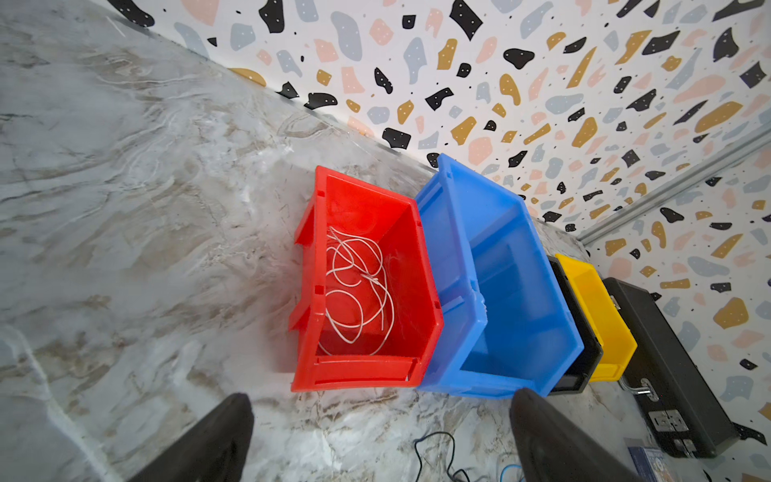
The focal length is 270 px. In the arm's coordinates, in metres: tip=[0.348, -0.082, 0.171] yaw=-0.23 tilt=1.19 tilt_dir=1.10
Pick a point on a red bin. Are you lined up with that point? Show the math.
Red bin: at (349, 205)
Going straight down, the gripper lands at: (276, 440)
Offset right in the picture ≈ 0.021 m
Offset up in the picture ≈ 0.198 m
Picture right, in the arm's axes = (cos(yaw), sin(yaw)) = (cos(-0.23), sin(-0.23)) = (0.974, -0.228)
Picture up, in the arm's axes = (-sin(yaw), cos(yaw)) = (0.228, 0.974)
Move = offset right × picture right + offset up × picture up = 0.021 × (0.974, -0.228) + 0.198 × (0.228, 0.974) = (0.066, 0.188) m
Goal = tip + move = (0.348, -0.082) + (0.066, 0.188) = (0.414, 0.106) m
Length of the move = √(0.066² + 0.188²) = 0.199 m
Lined up (within 0.02 m)? 0.199 ≥ 0.02, so no
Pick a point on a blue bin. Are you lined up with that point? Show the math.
Blue bin: at (510, 345)
Going straight down, the gripper lands at: (276, 440)
Offset right in the picture ≈ 0.253 m
Offset up in the picture ≈ 0.097 m
Picture right, in the arm's axes = (cos(yaw), sin(yaw)) = (cos(-0.23), sin(-0.23)) = (0.974, -0.228)
Picture up, in the arm's axes = (-sin(yaw), cos(yaw)) = (0.228, 0.974)
Move = offset right × picture right + offset up × picture up = 0.253 × (0.974, -0.228) + 0.097 × (0.228, 0.974) = (0.269, 0.037) m
Goal = tip + move = (0.348, -0.082) + (0.269, 0.037) = (0.617, -0.045) m
Length of the move = √(0.269² + 0.037²) = 0.272 m
Lined up (within 0.02 m)? 0.272 ≥ 0.02, so no
